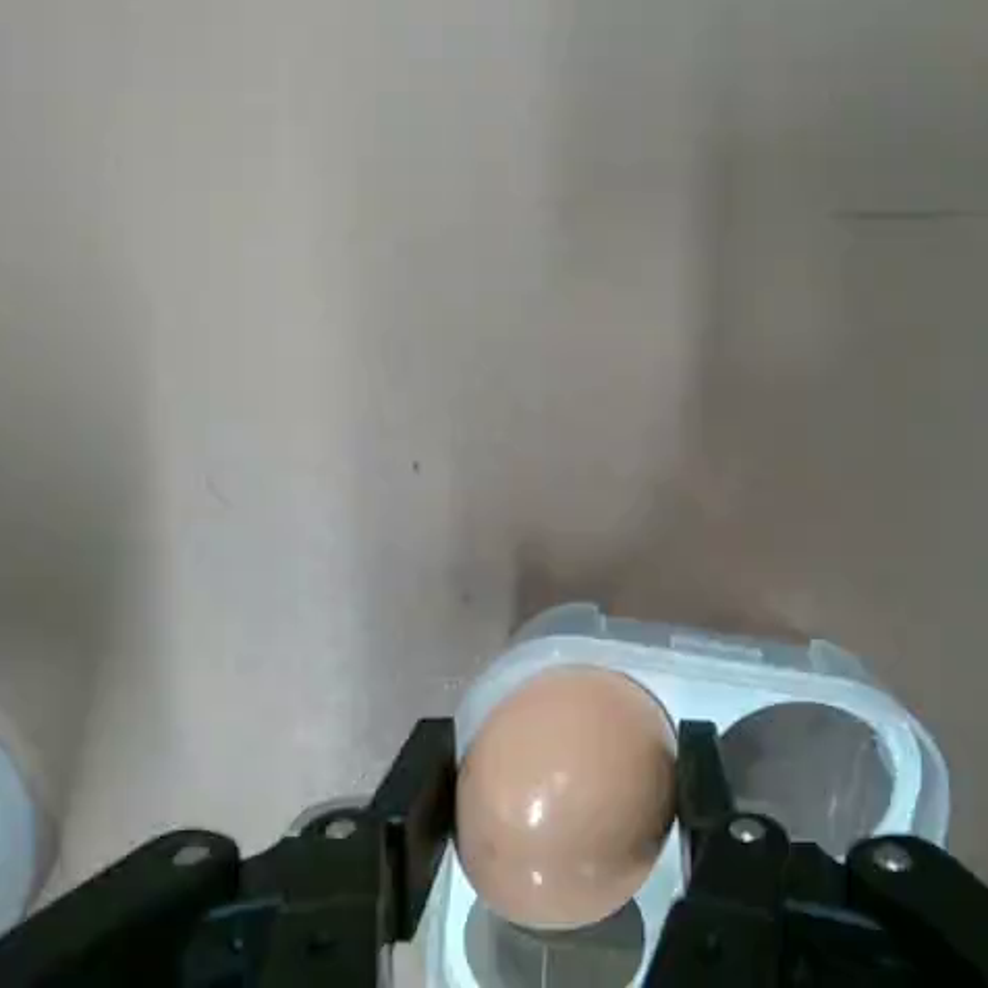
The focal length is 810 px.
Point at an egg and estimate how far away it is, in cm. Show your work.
Location: (563, 789)
Endpoints: (560, 929), (569, 667)
Size in pixels = √((569 - 560)² + (929 - 667)²) = 262 px
Physical size ≈ 4.3 cm
Depth = focal length · physical size / size in pixels = 810 · 4.3 / 262 = 13.3 cm
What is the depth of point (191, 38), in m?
0.184
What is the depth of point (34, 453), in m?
0.199
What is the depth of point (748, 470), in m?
0.192
